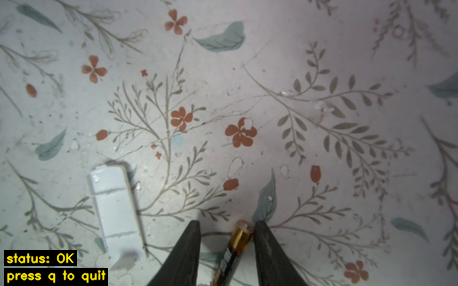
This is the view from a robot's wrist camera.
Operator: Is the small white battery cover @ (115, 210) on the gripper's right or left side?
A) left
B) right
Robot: A) left
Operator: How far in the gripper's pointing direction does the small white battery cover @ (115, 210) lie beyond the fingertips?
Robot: 0.7 cm
